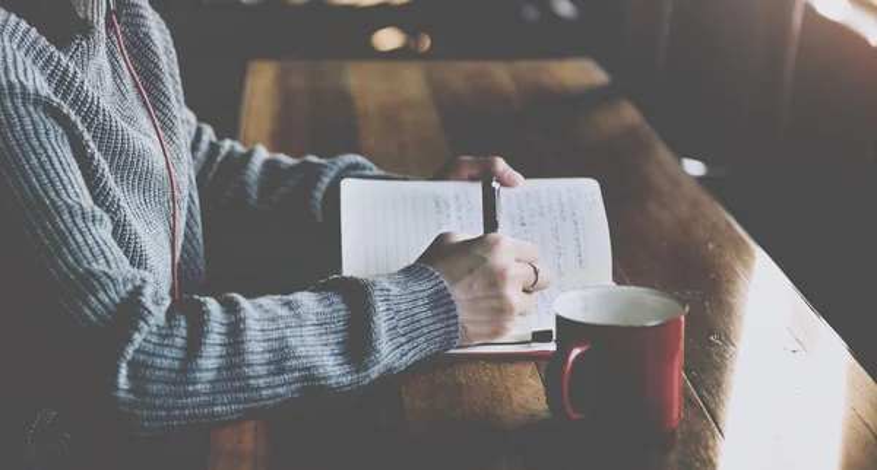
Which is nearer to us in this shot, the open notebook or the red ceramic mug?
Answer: The red ceramic mug.
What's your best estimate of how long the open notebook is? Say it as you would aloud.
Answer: Twenty-five centimetres.
